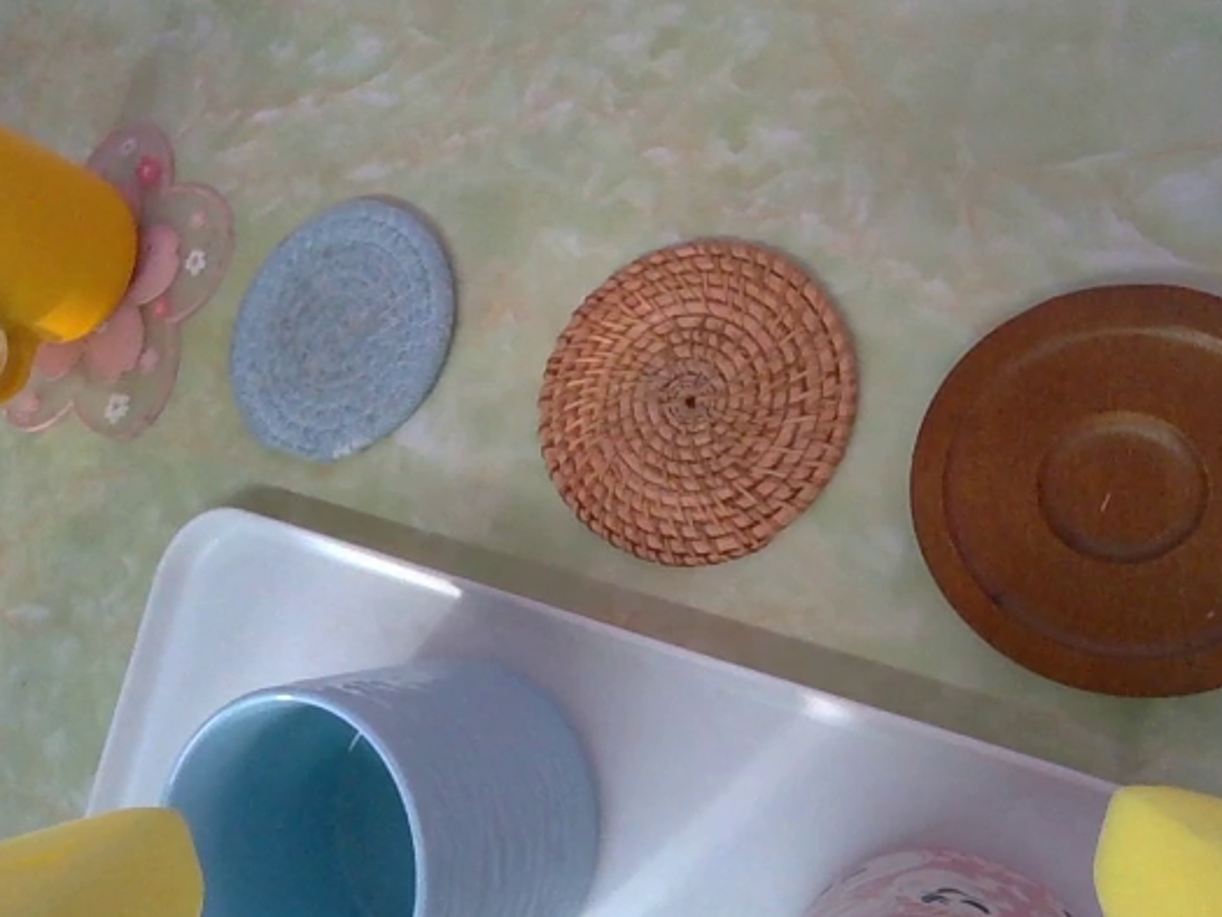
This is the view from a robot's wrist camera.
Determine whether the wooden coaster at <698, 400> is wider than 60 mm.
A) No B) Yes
B
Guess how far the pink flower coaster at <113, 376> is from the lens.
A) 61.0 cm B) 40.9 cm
B
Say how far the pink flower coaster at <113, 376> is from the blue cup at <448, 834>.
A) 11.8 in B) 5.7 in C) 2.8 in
A
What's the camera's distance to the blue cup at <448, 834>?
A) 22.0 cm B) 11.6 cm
A
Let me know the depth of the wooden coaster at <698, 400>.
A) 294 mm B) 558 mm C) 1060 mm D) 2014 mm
A
